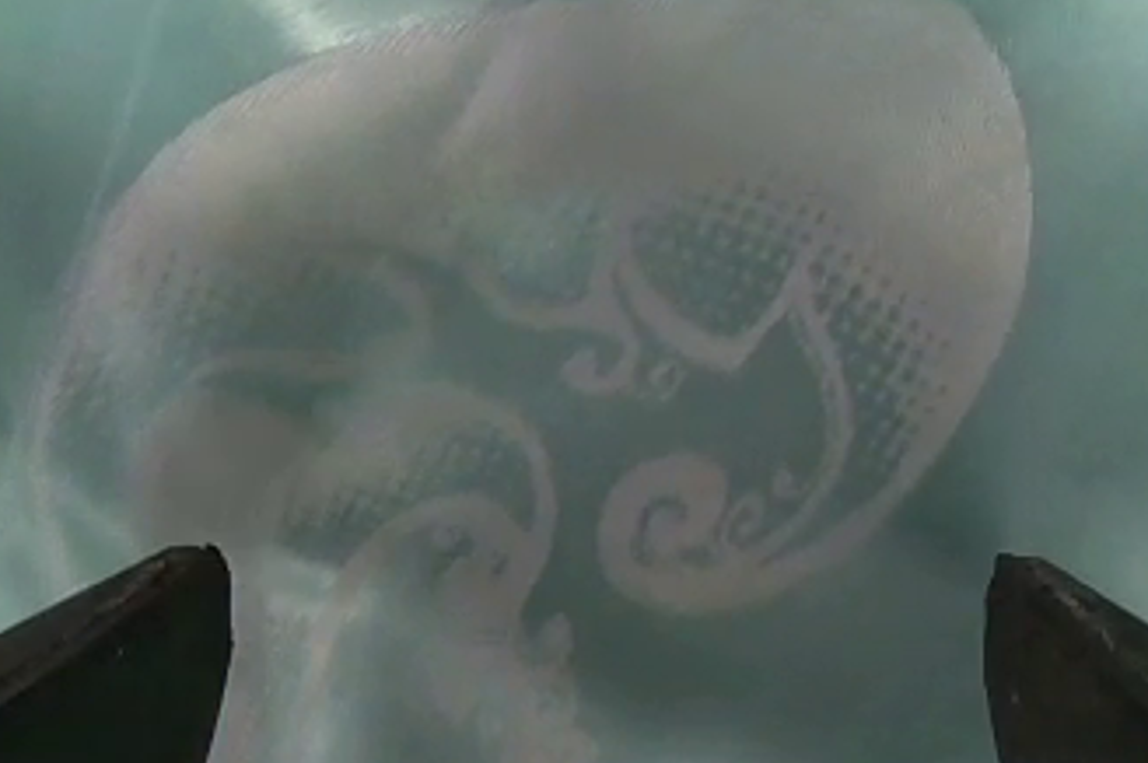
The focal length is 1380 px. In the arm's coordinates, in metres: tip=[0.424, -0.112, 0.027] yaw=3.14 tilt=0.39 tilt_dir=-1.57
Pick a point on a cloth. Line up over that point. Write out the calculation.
Cloth: at (610, 120)
Spot straight below the gripper: (601, 565)
Offset right in the image ≈ 0.002 m
Offset up in the image ≈ 0.050 m
Image right, in the arm's axes = (cos(yaw), sin(yaw)) = (cos(3.14), sin(3.14)) = (-1.000, 0.002)
Image up, in the arm's axes = (-sin(yaw), cos(yaw)) = (-0.002, -1.000)
Move = offset right · image right + offset up · image up = 0.002 · (-1.000, 0.002) + 0.050 · (-0.002, -1.000) = (-0.002, -0.050) m
New position = tip + move = (0.424, -0.112) + (-0.002, -0.050) = (0.422, -0.162) m
Length of the move = √((-0.002)² + (-0.050)²) = 0.050 m
Lined up already (within 0.02 m)? 0.050 ≥ 0.02, so no
